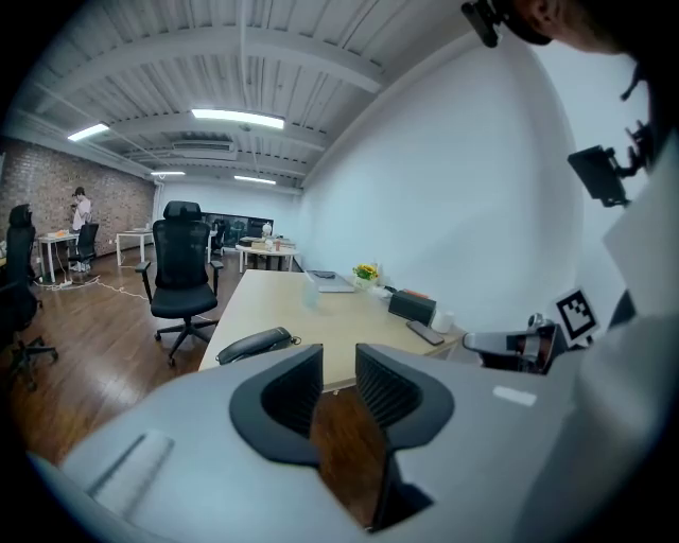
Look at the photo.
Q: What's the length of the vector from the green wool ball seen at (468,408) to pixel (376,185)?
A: Not in the image
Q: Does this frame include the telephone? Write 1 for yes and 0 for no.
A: 1
